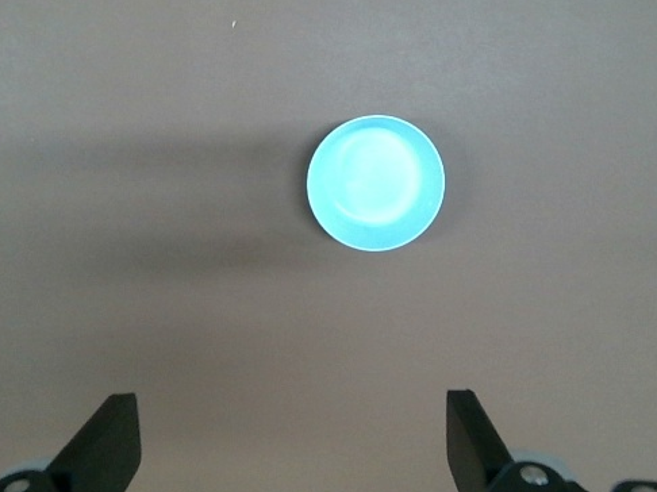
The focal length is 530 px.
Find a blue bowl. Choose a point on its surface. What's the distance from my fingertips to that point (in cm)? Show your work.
Where the fingertips would meet: pixel (293, 400), depth ≈ 16.4 cm
Blue bowl: pixel (376, 170), depth ≈ 49.1 cm
Forward = object depth - fingertip depth = 49.1 - 16.4 = 32.7 cm
Right of the fingertips ≈ 5.6 cm
Down from the fingertips ≈ -9.7 cm
Total distance = sqrt(forward^2 + right^2 + down^2) = sqrt(32.7^2 + 5.6^2 + (-9.7)^2) = 34.6 cm
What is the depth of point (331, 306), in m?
0.523
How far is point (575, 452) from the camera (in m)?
0.552
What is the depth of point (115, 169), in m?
0.498
